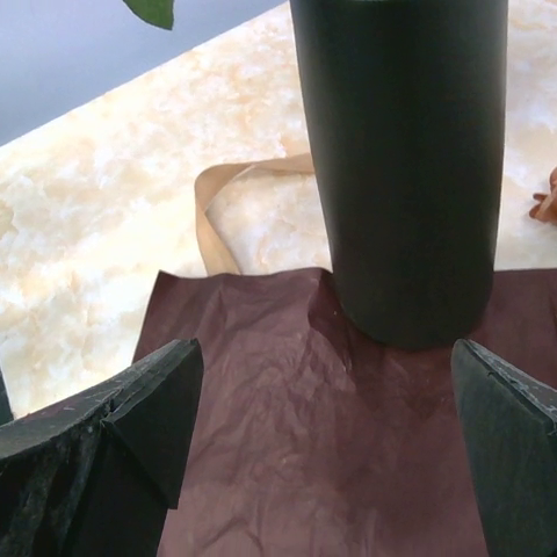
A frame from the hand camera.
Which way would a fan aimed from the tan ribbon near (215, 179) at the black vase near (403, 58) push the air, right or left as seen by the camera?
Right
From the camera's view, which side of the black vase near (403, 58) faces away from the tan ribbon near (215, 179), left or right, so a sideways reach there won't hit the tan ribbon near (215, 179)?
Right
